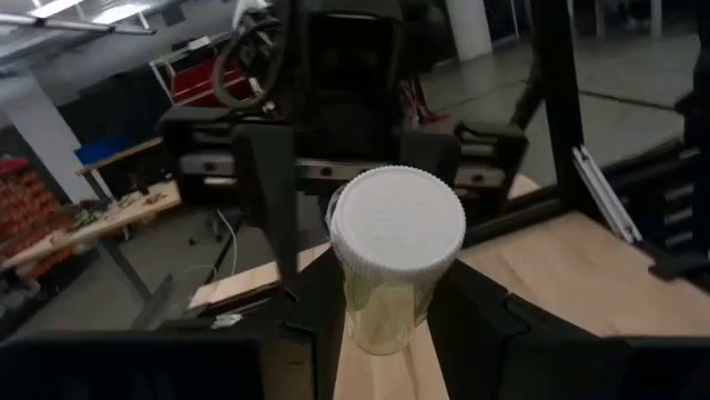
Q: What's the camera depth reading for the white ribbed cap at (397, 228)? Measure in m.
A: 0.07
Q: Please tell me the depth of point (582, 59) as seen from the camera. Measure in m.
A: 4.83
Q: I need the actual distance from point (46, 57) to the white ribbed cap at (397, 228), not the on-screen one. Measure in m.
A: 5.90
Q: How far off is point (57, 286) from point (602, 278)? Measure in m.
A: 4.83
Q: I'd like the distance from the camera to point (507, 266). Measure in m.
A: 0.54
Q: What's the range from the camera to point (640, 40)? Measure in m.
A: 4.66
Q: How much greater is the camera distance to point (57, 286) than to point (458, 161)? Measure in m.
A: 3.55
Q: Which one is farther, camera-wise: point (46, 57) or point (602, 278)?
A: point (46, 57)
